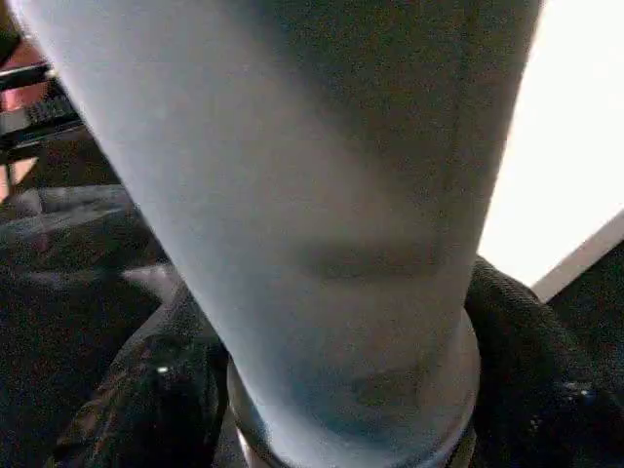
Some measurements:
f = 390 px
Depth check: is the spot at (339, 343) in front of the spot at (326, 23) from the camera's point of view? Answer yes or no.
no
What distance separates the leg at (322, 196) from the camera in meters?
0.042 metres or so.
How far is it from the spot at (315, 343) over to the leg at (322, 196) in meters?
Roughly 0.025 metres.
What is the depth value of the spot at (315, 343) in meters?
About 0.057 metres.
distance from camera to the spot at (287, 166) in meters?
The depth is 0.040 metres.
